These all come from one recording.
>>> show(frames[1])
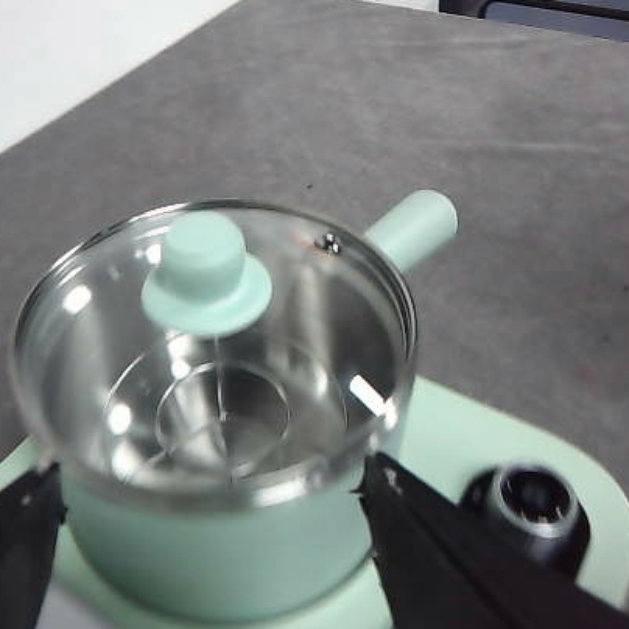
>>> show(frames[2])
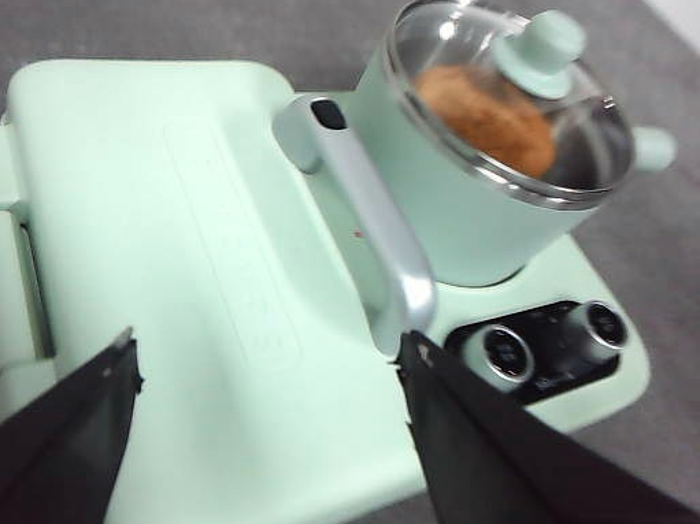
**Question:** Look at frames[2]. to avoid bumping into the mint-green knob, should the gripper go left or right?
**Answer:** left

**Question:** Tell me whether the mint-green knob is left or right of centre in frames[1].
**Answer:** left

